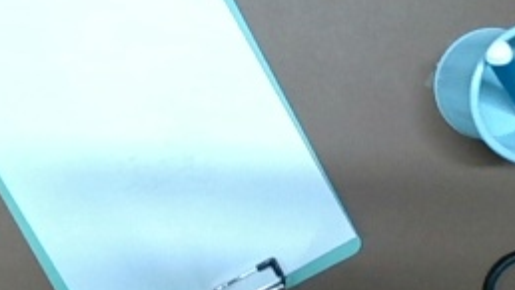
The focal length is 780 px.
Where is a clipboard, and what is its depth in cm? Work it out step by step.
Position in the image: (98, 69)
Endpoints: (8, 206), (265, 61)
Size in pixels = √((265 - 8)² + (206 - 61)²) = 295 px
Actual size ≈ 22.2 cm
Depth = focal length · actual size / size in pixels = 780 · 22.2 / 295 = 58.7 cm
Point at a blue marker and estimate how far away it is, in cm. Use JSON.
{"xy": [498, 55], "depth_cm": 45.1}
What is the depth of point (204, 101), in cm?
57.2
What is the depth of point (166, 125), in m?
0.575
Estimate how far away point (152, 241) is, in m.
0.585
